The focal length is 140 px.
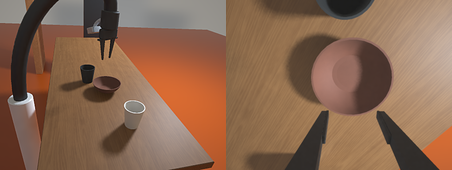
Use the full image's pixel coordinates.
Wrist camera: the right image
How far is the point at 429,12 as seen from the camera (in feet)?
0.725

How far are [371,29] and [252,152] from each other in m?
0.389

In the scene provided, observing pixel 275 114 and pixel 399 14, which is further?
pixel 275 114

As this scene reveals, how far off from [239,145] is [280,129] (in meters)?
0.117

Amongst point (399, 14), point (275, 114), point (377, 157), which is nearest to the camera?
point (399, 14)

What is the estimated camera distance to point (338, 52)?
23.4 cm

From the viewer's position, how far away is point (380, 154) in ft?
1.074

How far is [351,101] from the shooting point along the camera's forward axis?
0.862 feet

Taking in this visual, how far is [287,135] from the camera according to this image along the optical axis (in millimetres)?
319

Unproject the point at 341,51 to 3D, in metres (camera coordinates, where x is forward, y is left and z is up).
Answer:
(0.235, -0.004, 0.057)

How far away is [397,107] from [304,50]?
21.4cm

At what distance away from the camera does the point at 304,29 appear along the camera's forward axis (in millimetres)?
237

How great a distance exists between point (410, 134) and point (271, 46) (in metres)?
0.337

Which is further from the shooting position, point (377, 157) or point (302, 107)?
point (377, 157)

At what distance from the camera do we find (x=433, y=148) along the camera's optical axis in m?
1.117

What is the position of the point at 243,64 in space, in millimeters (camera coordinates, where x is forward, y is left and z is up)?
(263, 182, 39)

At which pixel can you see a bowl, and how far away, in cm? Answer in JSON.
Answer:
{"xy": [352, 76], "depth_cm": 25.9}

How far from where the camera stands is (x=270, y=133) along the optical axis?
318 millimetres
